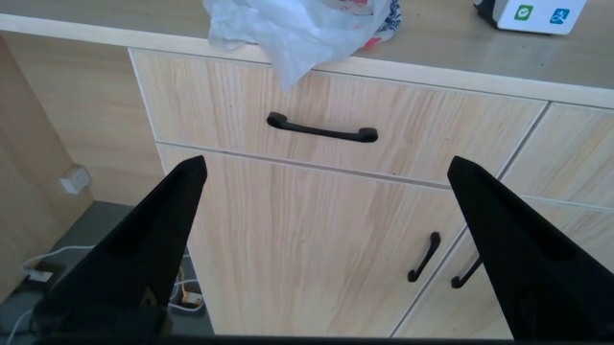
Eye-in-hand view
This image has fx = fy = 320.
Q: Please, the length of the drawer at [212, 97]? Report lengths in mm.
A: ~432 mm.
Q: What is the depth value of the black handle at [366, 135]? Report lengths in mm.
A: ~354 mm.
Q: For this image, determine the depth of the drawer at [212, 97]. Report lengths in mm.
A: ~363 mm.
